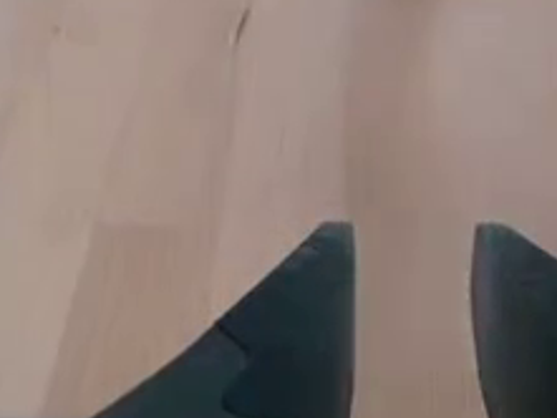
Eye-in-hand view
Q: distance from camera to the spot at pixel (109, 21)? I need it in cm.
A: ~39.4 centimeters
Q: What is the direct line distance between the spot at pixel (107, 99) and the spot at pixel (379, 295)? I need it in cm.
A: ~15.2 centimeters
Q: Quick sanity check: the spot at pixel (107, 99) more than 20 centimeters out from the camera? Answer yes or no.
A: yes
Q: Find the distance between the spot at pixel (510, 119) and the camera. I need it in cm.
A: ~34.4 centimeters
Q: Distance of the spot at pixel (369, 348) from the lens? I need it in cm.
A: ~27.9 centimeters
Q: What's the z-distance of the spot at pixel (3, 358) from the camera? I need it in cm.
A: ~28.2 centimeters
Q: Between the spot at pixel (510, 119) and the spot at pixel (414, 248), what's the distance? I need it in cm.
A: ~8.3 centimeters
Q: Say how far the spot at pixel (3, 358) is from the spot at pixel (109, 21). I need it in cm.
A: ~18.0 centimeters
